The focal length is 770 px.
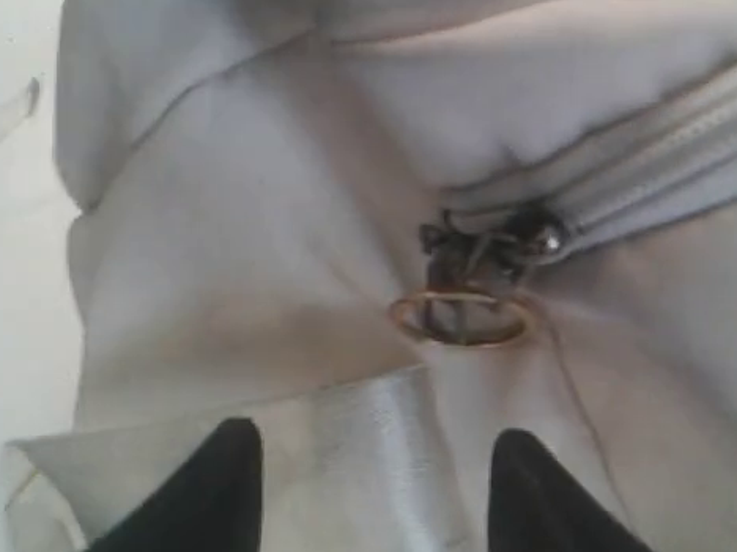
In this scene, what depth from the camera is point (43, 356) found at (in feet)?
0.982

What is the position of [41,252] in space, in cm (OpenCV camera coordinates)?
(-12.9, -0.9, 31.0)

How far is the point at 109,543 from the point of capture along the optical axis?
81 mm

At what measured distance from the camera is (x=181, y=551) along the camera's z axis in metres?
0.081

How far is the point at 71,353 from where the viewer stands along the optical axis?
0.299 meters

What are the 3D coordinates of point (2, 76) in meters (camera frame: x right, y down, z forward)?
(-0.152, -0.083, 0.329)

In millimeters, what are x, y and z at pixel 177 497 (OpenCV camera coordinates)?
(-22, 26, 92)

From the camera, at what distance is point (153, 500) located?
0.292 feet

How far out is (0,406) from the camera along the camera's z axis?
0.969ft

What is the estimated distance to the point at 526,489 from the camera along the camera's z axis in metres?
0.097

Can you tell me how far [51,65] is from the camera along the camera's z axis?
0.328 metres

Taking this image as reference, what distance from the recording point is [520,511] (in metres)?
0.100
